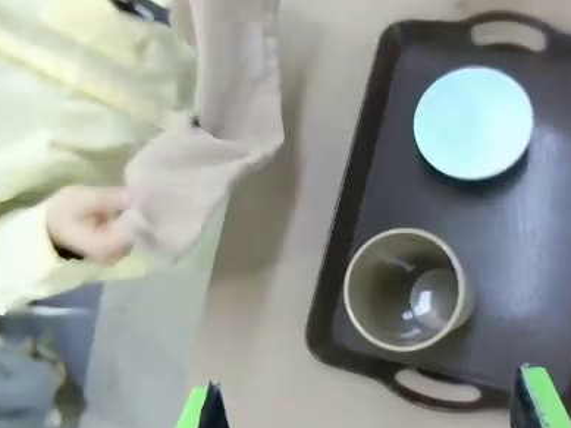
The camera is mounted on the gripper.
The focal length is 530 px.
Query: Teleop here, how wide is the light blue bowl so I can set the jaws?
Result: Around 115 mm, I'd say.
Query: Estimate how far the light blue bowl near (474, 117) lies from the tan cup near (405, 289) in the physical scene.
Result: It comes to 177 mm.
